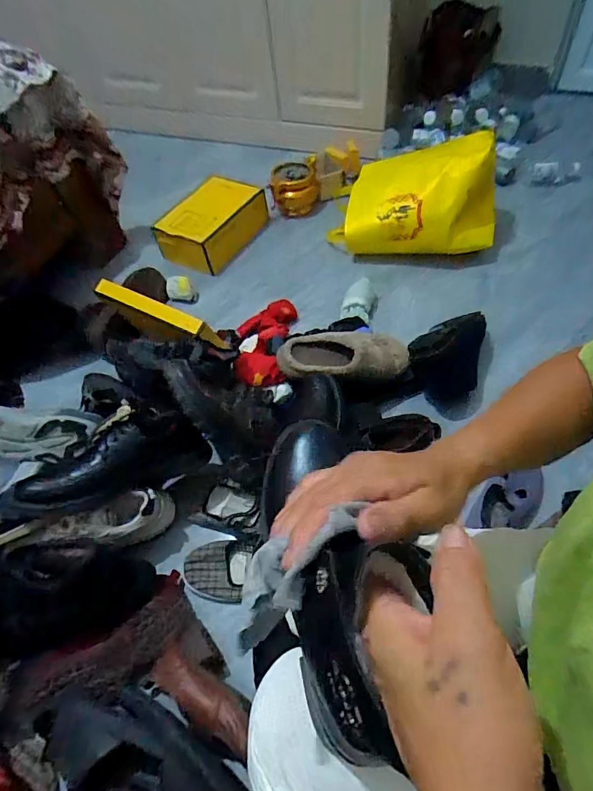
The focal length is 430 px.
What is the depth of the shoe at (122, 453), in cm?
68.4
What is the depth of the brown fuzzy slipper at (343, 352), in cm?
86.7
